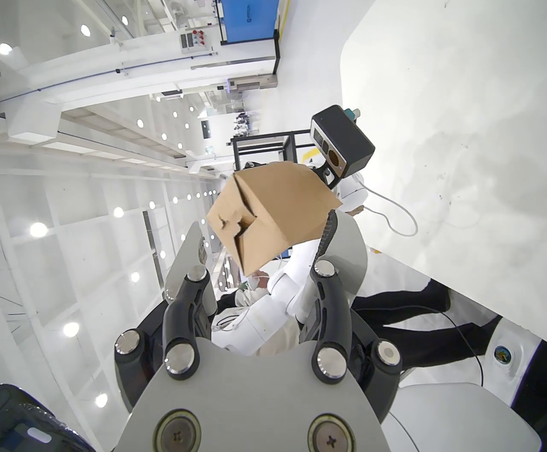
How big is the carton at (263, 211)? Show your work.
True span ≈ 14.2 cm
Edges: (217, 236), (321, 181)
Apparent span = √((321 - 217)² + (236 - 181)²) = 118 px
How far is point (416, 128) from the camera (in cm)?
37.5
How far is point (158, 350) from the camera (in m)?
0.07
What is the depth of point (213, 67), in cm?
347.5
